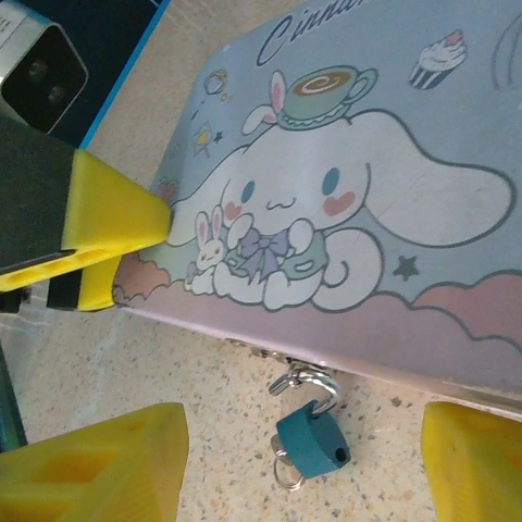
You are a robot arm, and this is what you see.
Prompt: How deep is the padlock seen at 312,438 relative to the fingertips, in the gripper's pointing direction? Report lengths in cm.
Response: 3.8 cm

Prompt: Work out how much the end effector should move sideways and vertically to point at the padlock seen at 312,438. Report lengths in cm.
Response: right 0.4 cm / down 4.7 cm

